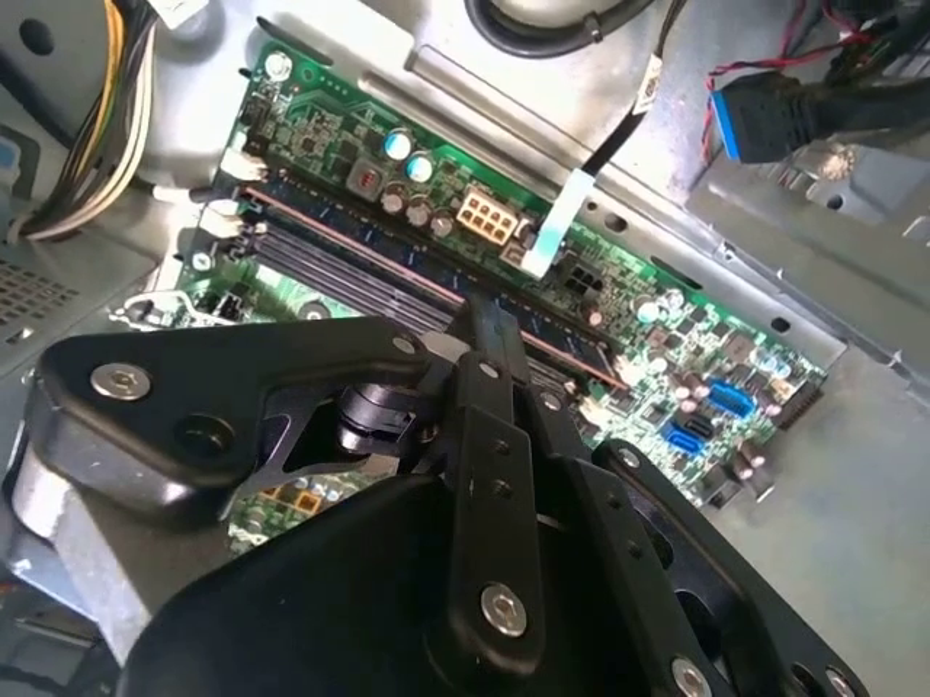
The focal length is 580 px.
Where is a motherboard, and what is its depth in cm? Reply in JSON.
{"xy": [366, 214], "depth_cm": 18.9}
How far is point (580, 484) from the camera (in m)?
0.09
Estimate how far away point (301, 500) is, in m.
0.26
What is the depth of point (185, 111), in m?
0.19
